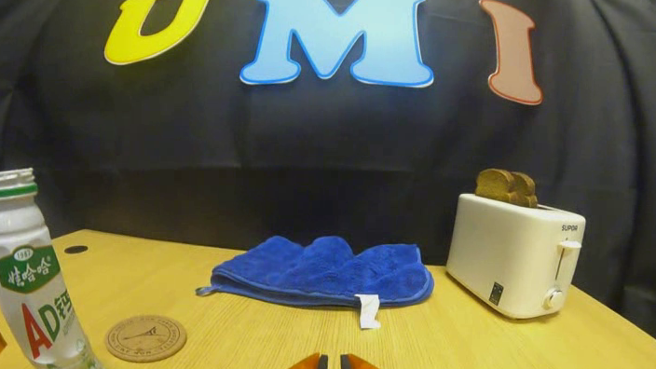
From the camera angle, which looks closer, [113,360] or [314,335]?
[113,360]

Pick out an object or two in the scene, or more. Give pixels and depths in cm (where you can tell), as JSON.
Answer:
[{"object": "coaster", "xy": [147, 337], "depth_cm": 22.1}, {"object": "bottle", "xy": [39, 307]}]

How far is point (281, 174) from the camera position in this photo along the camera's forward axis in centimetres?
56.0

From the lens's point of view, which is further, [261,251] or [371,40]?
[371,40]

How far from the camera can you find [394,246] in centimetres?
50.0

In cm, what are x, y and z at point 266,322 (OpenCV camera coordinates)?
(-6.9, 17.2, 29.1)

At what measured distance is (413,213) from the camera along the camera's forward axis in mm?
559

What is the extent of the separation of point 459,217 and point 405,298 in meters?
0.210

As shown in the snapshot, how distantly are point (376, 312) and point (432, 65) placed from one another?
53.7cm

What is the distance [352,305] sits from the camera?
0.333 metres

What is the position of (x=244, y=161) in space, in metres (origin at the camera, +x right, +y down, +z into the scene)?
(-0.160, -0.053, 0.561)

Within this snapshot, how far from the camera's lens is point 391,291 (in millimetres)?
363

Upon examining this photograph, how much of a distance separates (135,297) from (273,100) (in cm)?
45.4

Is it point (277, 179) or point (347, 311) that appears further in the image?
point (277, 179)

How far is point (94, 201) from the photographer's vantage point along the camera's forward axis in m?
0.567

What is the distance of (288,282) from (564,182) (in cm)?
65.5

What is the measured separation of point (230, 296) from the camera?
1.158 ft

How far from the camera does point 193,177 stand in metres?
0.565
